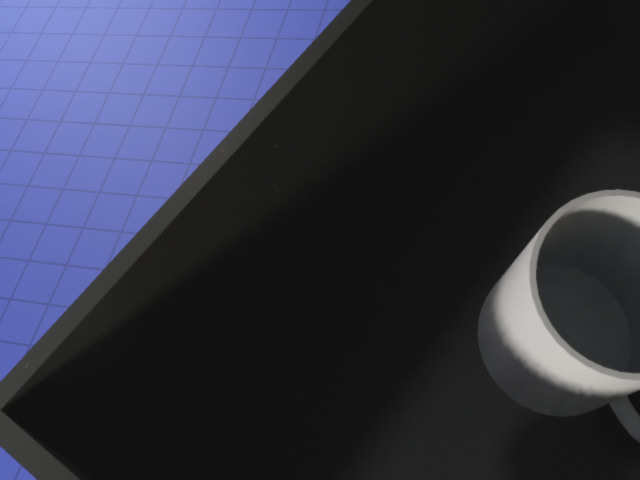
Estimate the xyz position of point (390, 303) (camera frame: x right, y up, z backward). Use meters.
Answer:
(0.051, -0.046, -0.648)

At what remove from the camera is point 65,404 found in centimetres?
45.0

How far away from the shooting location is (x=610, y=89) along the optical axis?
70.6cm

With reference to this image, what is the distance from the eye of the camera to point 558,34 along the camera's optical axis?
2.403 ft

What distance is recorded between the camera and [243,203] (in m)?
0.494

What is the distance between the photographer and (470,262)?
2.137 ft

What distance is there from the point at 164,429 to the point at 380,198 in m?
0.211

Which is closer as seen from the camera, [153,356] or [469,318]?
[153,356]

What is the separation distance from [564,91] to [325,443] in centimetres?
33.7

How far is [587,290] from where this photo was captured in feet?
1.674

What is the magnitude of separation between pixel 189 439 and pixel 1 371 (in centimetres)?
22.0

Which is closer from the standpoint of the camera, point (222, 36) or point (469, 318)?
point (469, 318)

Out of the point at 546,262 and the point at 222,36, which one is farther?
the point at 222,36

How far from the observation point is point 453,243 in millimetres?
663

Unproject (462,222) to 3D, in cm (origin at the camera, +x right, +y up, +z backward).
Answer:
(10.6, 1.3, -67.1)

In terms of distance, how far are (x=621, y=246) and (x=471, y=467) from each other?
0.609 ft

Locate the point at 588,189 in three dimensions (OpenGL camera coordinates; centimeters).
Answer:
(19.7, 3.7, -66.2)

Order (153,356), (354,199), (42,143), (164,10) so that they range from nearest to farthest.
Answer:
(153,356)
(354,199)
(42,143)
(164,10)

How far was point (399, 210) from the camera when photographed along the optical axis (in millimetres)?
646

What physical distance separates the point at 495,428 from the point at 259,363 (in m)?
0.158

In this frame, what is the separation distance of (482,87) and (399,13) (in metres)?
0.151

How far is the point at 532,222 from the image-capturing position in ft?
2.157

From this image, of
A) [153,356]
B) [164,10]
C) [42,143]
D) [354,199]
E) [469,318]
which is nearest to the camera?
[153,356]
